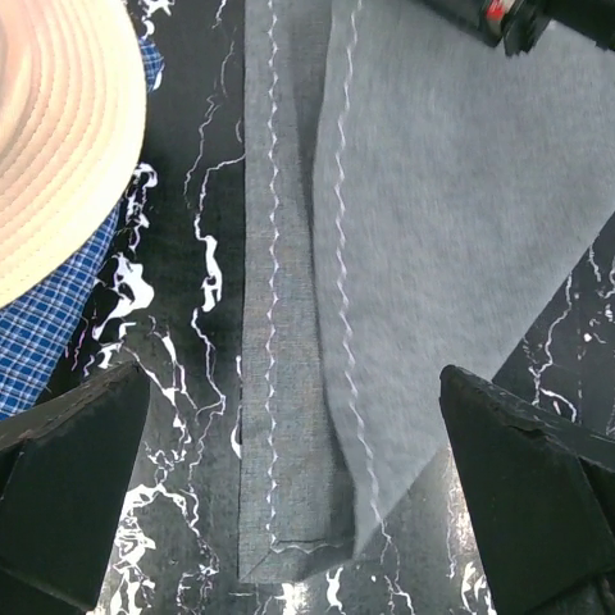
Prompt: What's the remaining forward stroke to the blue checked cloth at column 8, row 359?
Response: around 4.1 cm

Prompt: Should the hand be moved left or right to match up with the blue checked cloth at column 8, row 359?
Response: left

